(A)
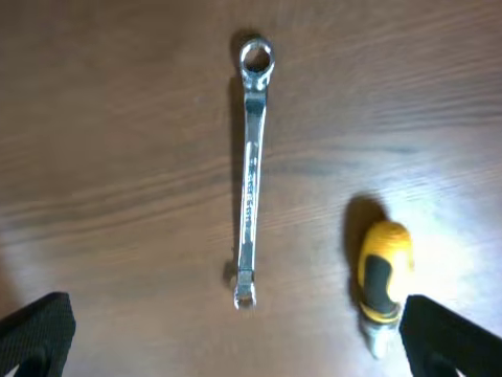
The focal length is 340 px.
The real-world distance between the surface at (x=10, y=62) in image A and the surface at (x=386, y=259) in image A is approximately 0.239 metres.
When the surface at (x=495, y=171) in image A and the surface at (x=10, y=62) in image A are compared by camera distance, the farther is the surface at (x=495, y=171) in image A.
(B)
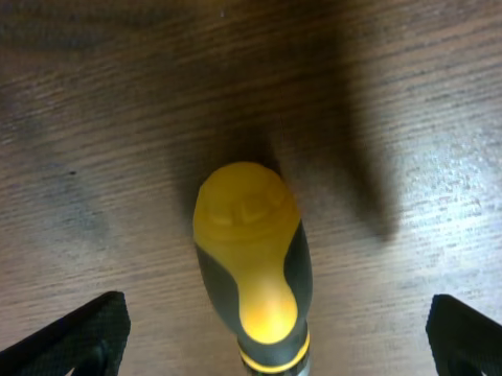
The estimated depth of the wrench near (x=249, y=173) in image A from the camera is 0.204 metres.
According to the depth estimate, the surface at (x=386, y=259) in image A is 0.203 metres from the camera.
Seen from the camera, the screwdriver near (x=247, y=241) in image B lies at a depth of 0.079 metres.
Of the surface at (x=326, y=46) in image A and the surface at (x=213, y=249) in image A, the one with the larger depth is the surface at (x=213, y=249) in image A.
